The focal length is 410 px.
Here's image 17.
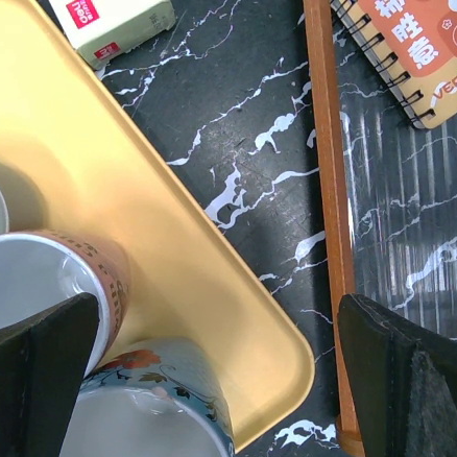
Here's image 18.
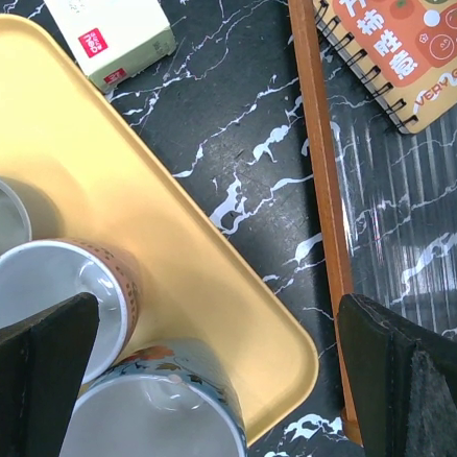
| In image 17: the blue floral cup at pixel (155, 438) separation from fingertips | 5 inches. |
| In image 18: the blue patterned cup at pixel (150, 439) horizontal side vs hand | Left. |
